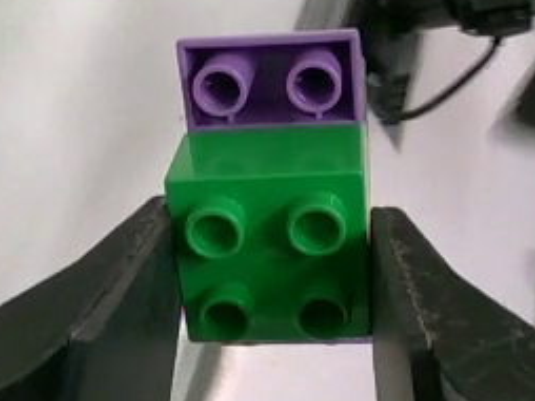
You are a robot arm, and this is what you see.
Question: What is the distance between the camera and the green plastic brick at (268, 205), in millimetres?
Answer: The distance between the lens and the green plastic brick at (268, 205) is 130 millimetres.

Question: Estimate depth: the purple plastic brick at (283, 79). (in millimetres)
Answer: The estimated depth of the purple plastic brick at (283, 79) from the camera is 145 millimetres.

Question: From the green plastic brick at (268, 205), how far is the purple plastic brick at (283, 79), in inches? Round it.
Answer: The direct distance between the green plastic brick at (268, 205) and the purple plastic brick at (283, 79) works out to 1 inch.

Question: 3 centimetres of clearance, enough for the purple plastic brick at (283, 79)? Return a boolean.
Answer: True

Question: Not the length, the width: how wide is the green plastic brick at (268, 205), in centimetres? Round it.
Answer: The width of the green plastic brick at (268, 205) is 3 centimetres.

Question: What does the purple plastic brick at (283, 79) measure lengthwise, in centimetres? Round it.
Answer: Based on the photo, the length of the purple plastic brick at (283, 79) is estimated at 3 centimetres.

